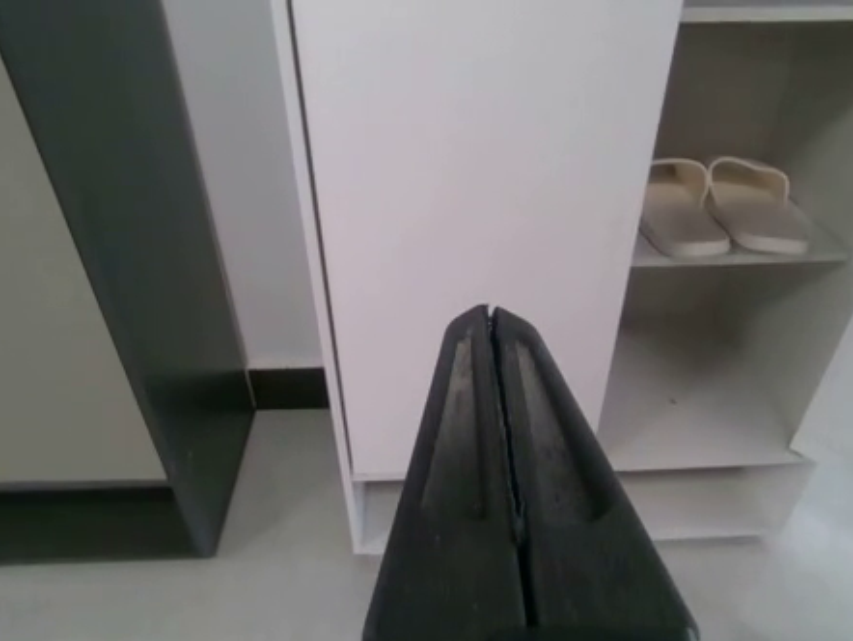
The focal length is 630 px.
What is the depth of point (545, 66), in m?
0.393
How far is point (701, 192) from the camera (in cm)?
61.2
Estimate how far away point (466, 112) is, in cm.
40.8
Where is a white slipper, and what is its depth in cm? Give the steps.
Location: (753, 209)
Edge pixels: (709, 205), (792, 205)
Apparent span = 792 - 709 = 83 px
Actual span ≈ 8.4 cm
Distance from the camera = focal length * actual span / apparent span = 630 * 8.4 / 83 = 63.8 cm
